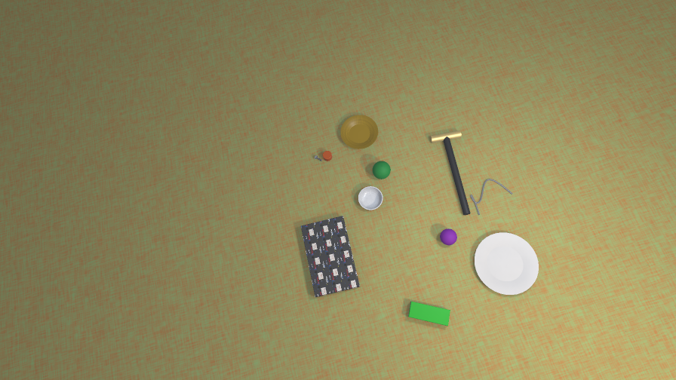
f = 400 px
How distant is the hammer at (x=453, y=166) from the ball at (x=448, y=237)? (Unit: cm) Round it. 27 cm.
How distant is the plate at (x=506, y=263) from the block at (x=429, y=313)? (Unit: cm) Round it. 31 cm.
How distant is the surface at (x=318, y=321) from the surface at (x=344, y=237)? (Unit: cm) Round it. 30 cm.
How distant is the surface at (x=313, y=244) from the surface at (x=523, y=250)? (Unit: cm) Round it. 71 cm.
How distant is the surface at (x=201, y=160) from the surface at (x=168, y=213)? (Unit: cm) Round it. 24 cm.
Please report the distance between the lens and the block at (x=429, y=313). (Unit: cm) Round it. 130 cm.
